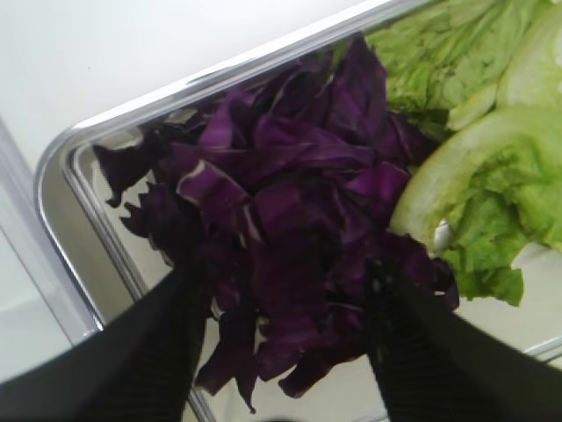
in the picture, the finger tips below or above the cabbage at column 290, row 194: below
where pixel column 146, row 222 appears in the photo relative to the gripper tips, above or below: above
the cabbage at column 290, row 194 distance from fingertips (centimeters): 3.2
